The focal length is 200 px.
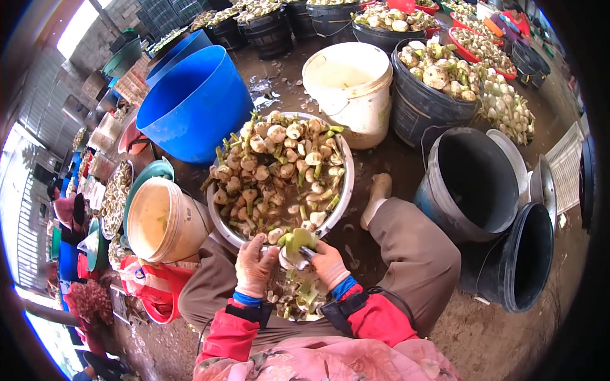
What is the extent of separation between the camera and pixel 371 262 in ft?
2.181

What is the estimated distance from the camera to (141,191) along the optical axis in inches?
22.43

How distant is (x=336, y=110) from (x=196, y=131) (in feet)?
1.864

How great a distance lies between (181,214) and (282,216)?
34.1cm

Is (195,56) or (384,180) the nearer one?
(384,180)

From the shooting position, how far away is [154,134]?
633mm

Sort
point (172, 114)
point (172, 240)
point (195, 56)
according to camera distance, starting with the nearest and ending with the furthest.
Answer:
point (172, 240)
point (172, 114)
point (195, 56)

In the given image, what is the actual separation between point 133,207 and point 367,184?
97.4 centimetres

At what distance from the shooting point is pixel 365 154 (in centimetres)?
84.4

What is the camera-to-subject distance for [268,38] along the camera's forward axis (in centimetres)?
107.6

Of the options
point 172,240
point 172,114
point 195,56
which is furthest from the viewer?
point 195,56

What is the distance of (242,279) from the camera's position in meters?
0.363

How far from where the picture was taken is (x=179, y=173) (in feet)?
3.522

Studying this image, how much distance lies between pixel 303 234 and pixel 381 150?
58.6 centimetres

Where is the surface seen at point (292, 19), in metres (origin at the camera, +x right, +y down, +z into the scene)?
(-0.098, -1.540, 1.253)

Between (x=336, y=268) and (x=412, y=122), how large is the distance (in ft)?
1.963

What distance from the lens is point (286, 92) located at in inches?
43.09

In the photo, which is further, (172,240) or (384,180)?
(384,180)

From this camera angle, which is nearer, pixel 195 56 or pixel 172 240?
pixel 172 240

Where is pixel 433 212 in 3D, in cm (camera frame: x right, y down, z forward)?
(34.9, 6.1, 44.7)

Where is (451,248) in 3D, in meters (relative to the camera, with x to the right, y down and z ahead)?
(0.281, 0.111, 0.283)

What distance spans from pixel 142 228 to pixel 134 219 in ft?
0.195

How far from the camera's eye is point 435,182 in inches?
15.82
